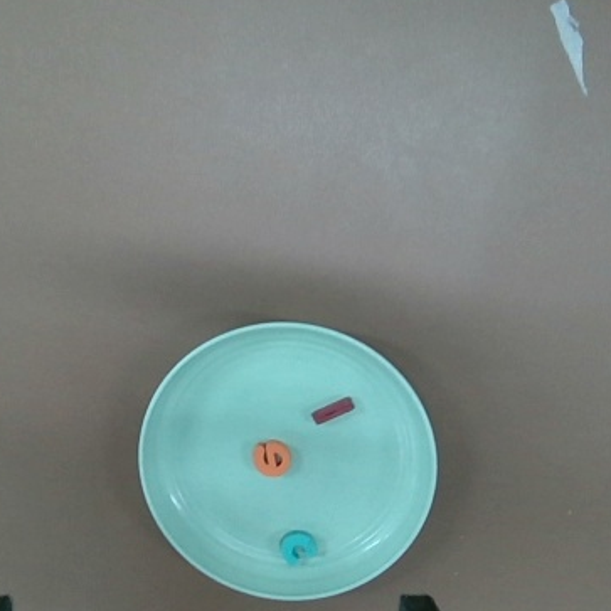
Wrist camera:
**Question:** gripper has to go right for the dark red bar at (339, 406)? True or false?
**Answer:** True.

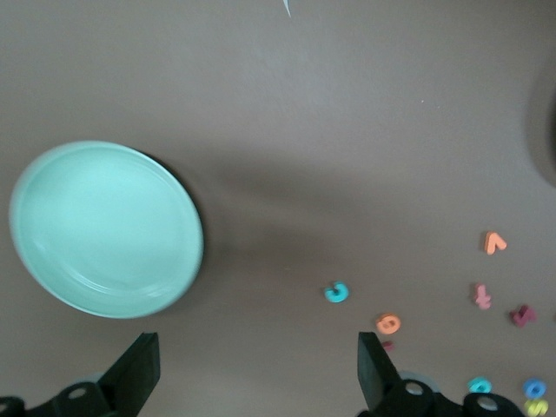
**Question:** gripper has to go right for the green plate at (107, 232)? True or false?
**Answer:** False.

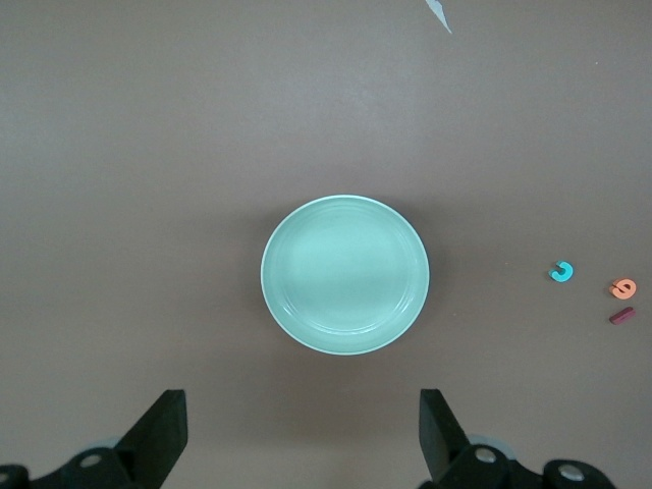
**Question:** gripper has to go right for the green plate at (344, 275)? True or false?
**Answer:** True.

